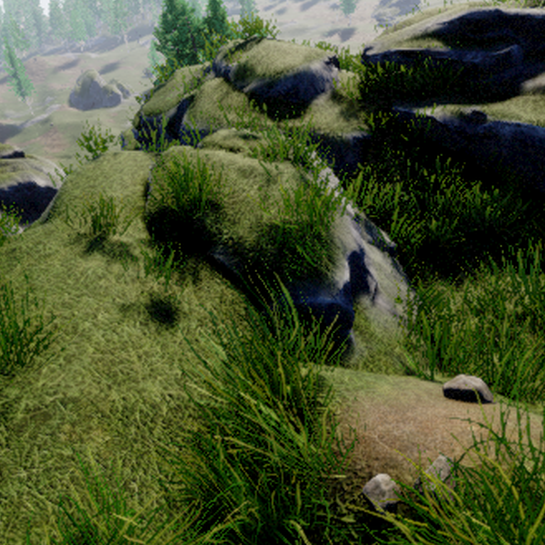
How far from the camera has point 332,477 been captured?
3.49 metres

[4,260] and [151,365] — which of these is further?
[4,260]

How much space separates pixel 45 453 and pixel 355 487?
189 centimetres

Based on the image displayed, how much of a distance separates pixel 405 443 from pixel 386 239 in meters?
5.64

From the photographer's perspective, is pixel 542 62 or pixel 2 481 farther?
pixel 542 62

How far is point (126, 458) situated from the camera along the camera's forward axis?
3.50 metres

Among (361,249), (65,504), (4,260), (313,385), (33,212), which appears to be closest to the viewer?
(65,504)

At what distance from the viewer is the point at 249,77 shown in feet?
35.8

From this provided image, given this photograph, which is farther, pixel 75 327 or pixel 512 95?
pixel 512 95

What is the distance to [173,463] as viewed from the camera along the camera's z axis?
3637 mm

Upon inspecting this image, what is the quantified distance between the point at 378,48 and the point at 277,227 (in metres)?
7.19

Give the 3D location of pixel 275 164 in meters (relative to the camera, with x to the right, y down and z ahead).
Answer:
(0.01, -1.36, 6.62)

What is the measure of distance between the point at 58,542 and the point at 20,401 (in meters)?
1.13

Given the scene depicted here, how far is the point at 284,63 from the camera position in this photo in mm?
10685

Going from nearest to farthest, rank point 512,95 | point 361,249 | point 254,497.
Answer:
point 254,497 < point 361,249 < point 512,95

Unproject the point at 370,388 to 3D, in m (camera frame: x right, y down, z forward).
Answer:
(0.68, 0.83, 4.18)

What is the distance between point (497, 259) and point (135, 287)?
5.85 metres

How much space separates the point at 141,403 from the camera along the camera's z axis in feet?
12.9

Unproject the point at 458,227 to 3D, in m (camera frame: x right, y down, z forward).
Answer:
(2.90, -0.77, 9.16)

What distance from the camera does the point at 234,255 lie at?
5.72 metres

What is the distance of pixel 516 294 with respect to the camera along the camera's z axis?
735cm

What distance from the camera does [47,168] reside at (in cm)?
2253

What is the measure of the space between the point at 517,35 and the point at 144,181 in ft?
24.5
